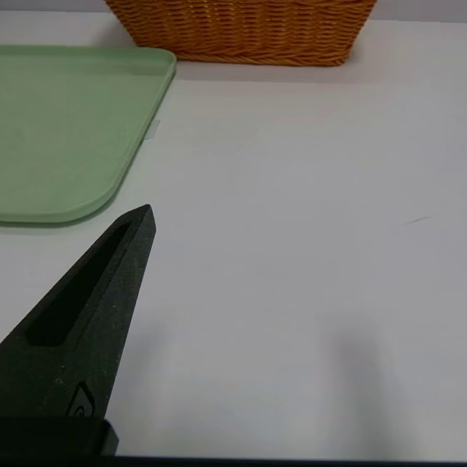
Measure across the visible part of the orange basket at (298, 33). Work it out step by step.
Physical size ≈ 23.5 cm
Edge pixels: (128, 33), (358, 33)
Size in the image = 358 - 128 = 230 px
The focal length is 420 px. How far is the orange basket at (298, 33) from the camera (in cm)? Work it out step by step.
Depth = focal length × physical size / size in the image = 420 × 23.5 / 230 = 42.9 cm
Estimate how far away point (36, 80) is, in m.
0.40
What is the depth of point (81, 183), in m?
0.29
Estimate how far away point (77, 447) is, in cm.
5.4
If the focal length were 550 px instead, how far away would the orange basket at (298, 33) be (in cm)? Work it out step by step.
Depth = focal length × physical size / size in the image = 550 × 23.5 / 230 = 56.2 cm
